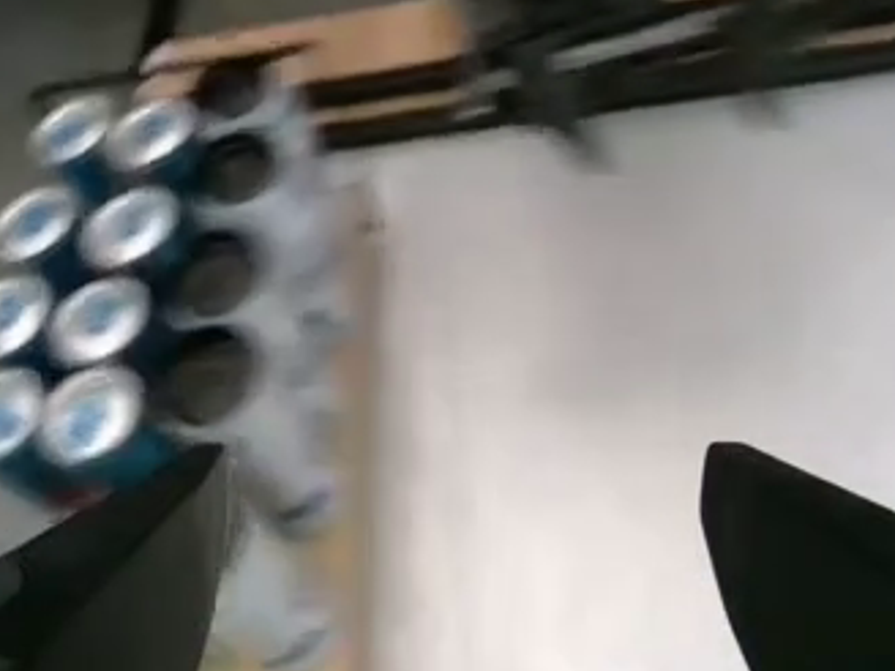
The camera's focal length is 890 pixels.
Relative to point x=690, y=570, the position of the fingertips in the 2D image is higher.
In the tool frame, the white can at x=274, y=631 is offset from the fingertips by 6.2 centimetres to the left, 23.8 centimetres down and 26.4 centimetres forward.
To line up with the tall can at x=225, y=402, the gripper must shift left.
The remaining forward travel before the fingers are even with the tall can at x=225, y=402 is 25.5 centimetres.
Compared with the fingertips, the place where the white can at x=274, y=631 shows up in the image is lower.
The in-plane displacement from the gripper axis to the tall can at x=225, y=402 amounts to 7.7 centimetres to the left and 10.8 centimetres down.
